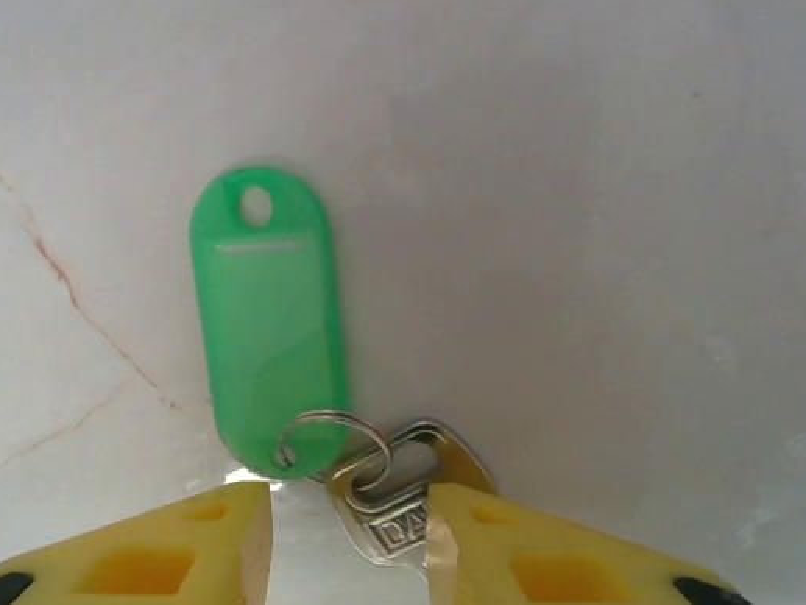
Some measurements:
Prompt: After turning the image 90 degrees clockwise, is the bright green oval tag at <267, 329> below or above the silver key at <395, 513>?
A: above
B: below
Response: A

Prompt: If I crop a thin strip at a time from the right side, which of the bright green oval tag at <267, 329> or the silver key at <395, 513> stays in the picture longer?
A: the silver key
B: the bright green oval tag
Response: B

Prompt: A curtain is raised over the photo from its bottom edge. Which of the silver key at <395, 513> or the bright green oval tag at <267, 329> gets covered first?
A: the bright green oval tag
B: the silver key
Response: B

